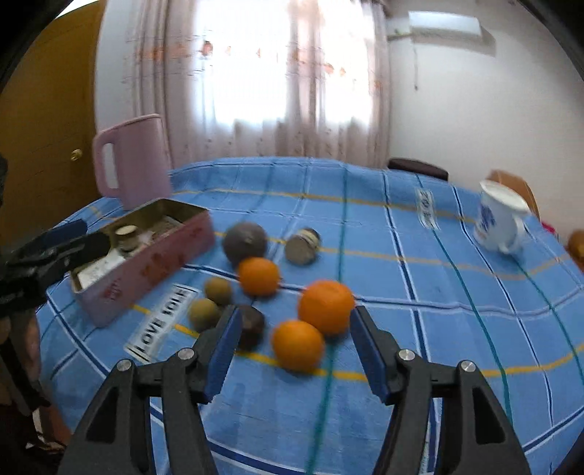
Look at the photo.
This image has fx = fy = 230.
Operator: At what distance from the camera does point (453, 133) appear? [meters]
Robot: About 1.628 m
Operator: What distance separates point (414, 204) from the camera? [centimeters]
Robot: About 36.1 cm
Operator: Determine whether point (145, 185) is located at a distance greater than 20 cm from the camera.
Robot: Yes
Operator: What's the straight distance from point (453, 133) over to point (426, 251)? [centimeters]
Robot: About 232.8 cm
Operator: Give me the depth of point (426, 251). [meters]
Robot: About 0.265 m
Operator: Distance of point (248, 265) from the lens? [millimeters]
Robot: About 205 mm
